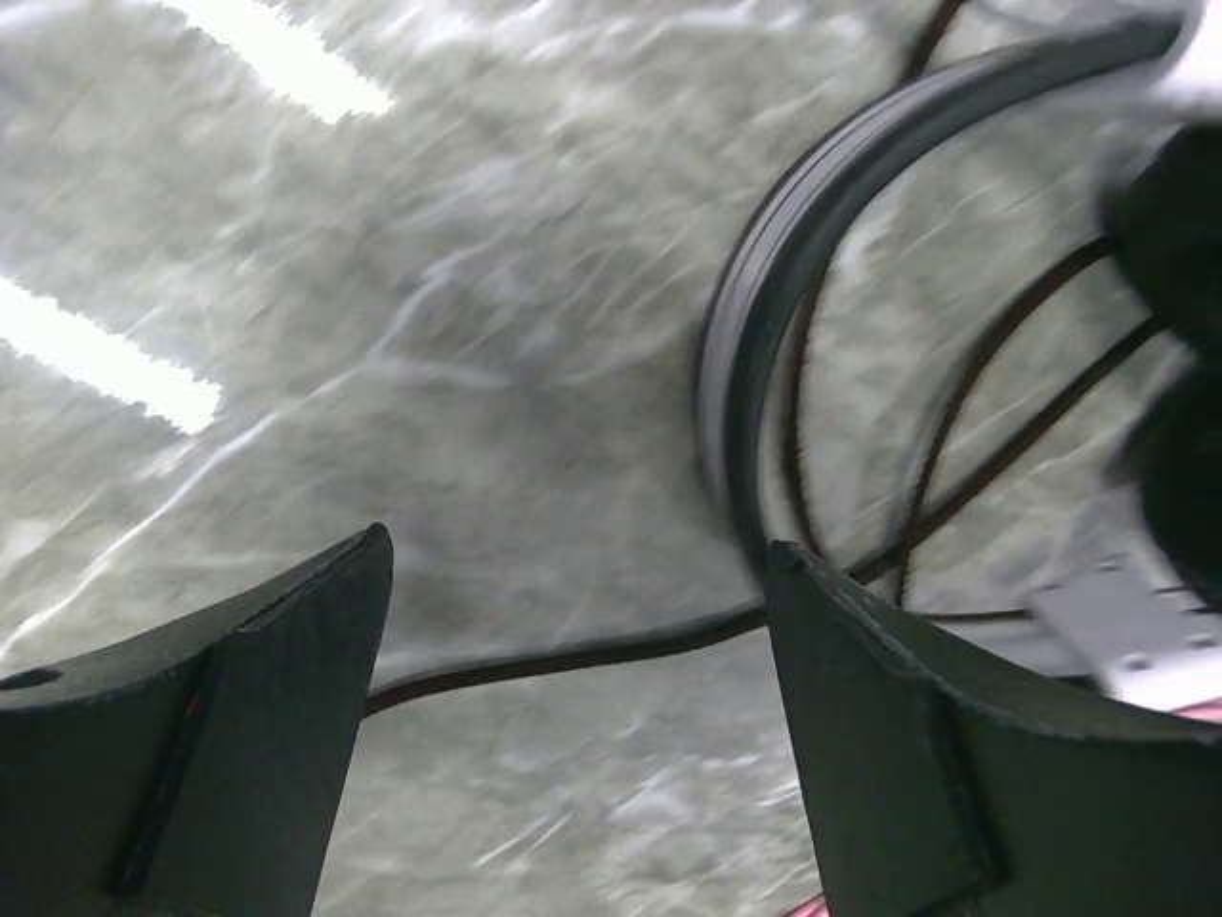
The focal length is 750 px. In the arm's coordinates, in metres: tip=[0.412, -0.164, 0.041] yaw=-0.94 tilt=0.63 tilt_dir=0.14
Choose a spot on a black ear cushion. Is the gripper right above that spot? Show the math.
Black ear cushion: at (1159, 211)
Where the gripper would land: (542, 498)
Gap right in the image ≈ 0.136 m
Gap up in the image ≈ 0.066 m
Image right, in the arm's axes = (cos(yaw), sin(yaw)) = (cos(-0.94), sin(-0.94)) = (0.590, -0.808)
Image up, in the arm's axes = (-sin(yaw), cos(yaw)) = (0.808, 0.590)
Move = gap right × image right + gap up × image up = 0.136 × (0.590, -0.808) + 0.066 × (0.808, 0.590) = (0.134, -0.071) m
Target = tip + move = (0.412, -0.164) + (0.134, -0.071) = (0.546, -0.235) m
Length of the move = √(0.134² + (-0.071)²) = 0.152 m
Lined up (within 0.02 m)? 0.152 ≥ 0.02, so no
